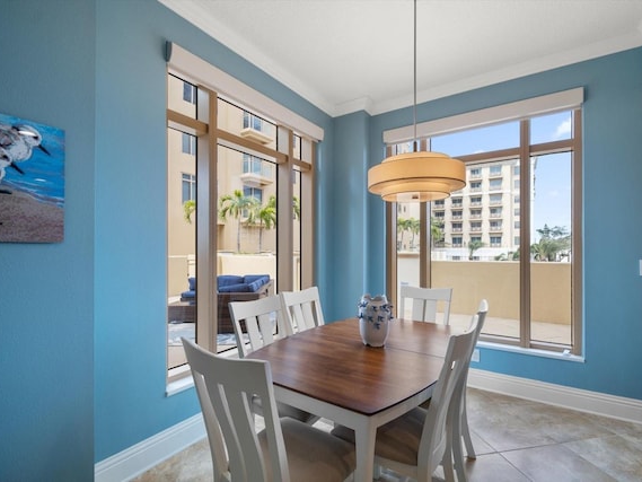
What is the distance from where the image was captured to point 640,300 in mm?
2310

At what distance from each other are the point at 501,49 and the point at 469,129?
0.71m

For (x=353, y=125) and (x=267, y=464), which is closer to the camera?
(x=267, y=464)

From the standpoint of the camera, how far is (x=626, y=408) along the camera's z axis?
2.33m

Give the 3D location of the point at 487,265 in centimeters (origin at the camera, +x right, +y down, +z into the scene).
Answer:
(165, 25, 312)

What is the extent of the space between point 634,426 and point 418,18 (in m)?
3.27

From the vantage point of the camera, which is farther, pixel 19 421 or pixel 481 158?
pixel 481 158

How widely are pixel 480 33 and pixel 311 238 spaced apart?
2.26 meters

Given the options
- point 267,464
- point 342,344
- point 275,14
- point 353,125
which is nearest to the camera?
point 267,464

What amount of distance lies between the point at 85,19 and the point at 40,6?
16cm

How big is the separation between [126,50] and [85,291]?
4.48ft

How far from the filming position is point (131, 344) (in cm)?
185

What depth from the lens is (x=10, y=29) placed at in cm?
124

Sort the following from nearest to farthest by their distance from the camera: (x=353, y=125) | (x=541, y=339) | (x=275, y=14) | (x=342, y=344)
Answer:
(x=342, y=344), (x=275, y=14), (x=541, y=339), (x=353, y=125)

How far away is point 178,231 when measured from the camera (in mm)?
2334

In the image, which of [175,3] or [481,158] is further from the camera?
[481,158]

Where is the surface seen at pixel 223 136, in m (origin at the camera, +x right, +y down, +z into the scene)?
(-0.74, -0.80, 2.47)

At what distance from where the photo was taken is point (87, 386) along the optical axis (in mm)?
1433

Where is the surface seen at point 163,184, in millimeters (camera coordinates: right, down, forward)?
(-987, -353, 2024)

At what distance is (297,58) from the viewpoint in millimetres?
2704

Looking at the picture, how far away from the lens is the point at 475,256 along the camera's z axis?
318cm

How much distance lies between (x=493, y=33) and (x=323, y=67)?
1.35 meters

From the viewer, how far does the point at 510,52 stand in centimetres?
258
